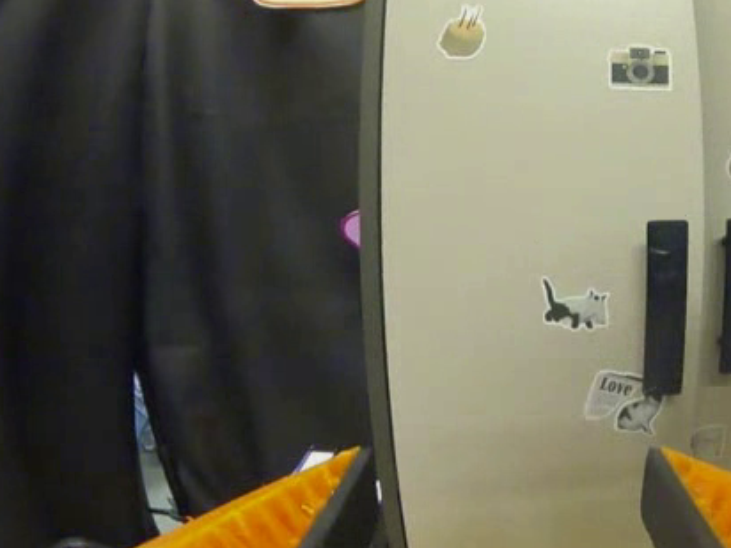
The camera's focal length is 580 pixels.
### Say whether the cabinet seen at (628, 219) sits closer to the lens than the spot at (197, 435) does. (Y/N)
Y

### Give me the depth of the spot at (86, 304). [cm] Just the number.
68.9

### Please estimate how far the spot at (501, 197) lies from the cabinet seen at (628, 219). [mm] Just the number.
92

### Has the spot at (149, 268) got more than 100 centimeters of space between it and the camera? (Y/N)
N

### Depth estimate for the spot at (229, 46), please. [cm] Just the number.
79.2

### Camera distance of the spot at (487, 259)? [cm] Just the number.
39.8

